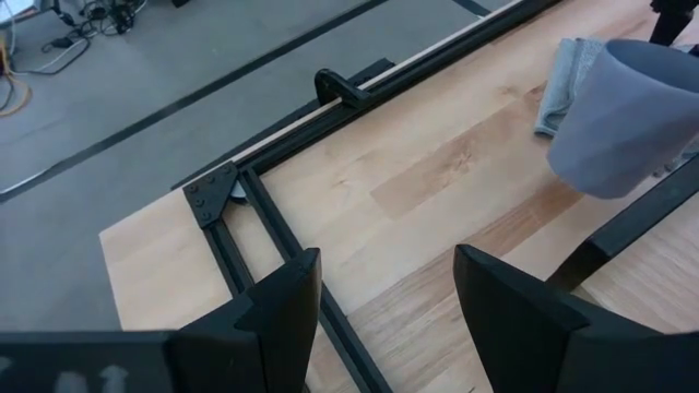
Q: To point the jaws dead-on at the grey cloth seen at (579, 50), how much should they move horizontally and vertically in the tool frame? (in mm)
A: Right 256 millimetres, up 80 millimetres.
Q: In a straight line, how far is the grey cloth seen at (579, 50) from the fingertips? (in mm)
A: 444 millimetres.
